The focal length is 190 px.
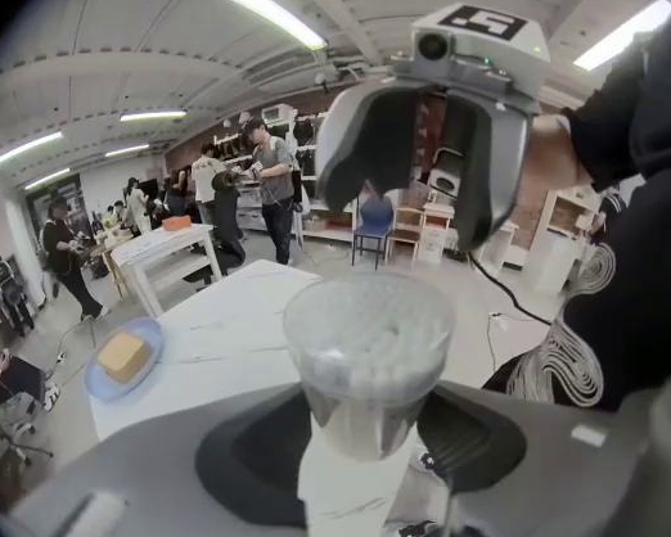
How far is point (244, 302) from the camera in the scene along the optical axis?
524 millimetres

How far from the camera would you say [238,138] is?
117.69 inches

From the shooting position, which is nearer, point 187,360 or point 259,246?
point 187,360

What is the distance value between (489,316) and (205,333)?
205.0 cm

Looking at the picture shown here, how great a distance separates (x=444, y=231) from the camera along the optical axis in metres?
2.080

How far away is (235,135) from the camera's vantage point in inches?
117.73

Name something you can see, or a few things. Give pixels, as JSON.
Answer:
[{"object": "cotton swab container", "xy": [368, 348]}]

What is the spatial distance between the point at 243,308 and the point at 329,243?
2697 mm

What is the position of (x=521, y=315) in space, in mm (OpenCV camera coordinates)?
(1867, 435, 1405)

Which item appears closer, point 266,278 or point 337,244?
point 266,278

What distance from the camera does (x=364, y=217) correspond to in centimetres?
246.9

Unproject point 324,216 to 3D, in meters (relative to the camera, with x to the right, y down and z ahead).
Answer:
(-0.193, -0.895, 3.315)

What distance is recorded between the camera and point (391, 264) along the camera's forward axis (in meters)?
2.442

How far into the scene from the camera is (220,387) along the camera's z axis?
292mm

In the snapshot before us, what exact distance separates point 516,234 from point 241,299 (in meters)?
3.448

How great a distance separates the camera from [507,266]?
94.36 inches

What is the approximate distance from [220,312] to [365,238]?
240.7 cm

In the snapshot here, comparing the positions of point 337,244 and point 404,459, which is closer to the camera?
point 404,459
